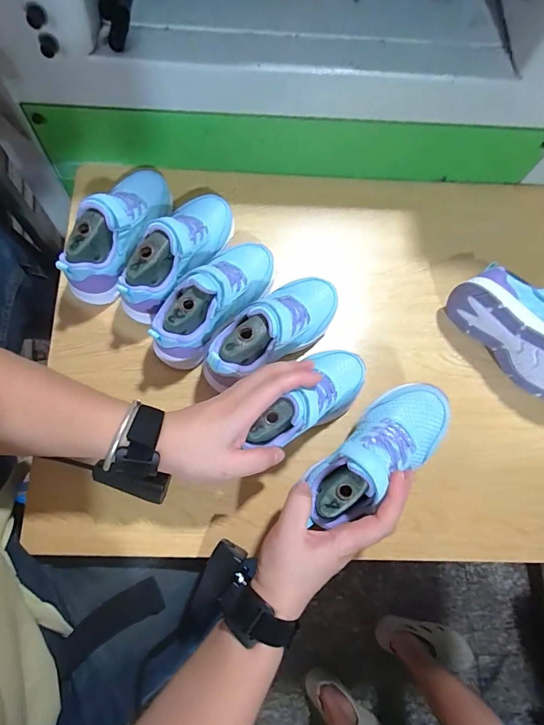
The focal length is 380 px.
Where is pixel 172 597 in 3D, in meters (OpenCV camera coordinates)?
(-0.104, 0.246, 0.370)

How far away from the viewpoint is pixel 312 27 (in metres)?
0.426

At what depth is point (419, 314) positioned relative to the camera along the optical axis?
485 millimetres

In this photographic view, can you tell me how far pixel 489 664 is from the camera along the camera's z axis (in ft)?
3.409

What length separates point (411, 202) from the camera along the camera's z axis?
53.4 cm

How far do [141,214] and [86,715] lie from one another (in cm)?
50.6

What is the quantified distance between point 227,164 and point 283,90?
0.364 ft

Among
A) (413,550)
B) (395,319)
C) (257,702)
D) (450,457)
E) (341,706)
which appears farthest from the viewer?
(341,706)

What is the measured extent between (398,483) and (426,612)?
3.308 feet

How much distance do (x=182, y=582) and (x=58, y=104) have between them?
1.738ft

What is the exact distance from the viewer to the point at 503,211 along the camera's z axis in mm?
542

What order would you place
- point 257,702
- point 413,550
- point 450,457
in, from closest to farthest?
1. point 257,702
2. point 413,550
3. point 450,457

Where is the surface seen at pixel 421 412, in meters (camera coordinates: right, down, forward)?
(0.135, 0.048, 0.359)

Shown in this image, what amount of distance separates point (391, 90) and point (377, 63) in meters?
0.029

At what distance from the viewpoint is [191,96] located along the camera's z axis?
42.2cm

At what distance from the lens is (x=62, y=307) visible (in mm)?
425

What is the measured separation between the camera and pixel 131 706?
0.336 metres

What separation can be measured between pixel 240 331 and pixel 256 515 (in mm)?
190

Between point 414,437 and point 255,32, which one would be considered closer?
point 414,437

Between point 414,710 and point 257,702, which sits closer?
point 257,702

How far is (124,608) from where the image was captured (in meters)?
0.347

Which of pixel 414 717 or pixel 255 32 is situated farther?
pixel 414 717

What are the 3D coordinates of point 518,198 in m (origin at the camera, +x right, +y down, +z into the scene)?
(0.320, -0.211, 0.551)
